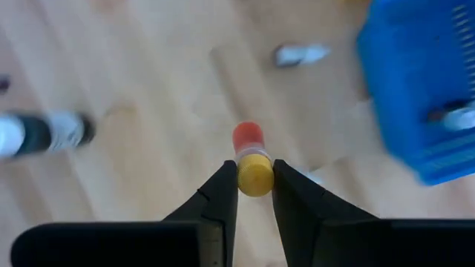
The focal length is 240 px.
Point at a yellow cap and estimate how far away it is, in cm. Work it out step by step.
Position in the image: (254, 166)
Endpoints: (255, 154), (255, 196)
Size in pixels = 196 - 154 = 42 px
True size ≈ 1.7 cm
Depth = focal length × true size / size in pixels = 240 × 1.7 / 42 = 9.7 cm
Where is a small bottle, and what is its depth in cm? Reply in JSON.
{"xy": [33, 133], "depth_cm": 17.3}
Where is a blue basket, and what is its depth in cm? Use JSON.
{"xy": [416, 38], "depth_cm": 23.3}
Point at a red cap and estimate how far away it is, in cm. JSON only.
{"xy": [248, 134], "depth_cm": 15.0}
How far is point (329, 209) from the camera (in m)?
0.063
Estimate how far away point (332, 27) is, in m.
0.237
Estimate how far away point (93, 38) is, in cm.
24.1
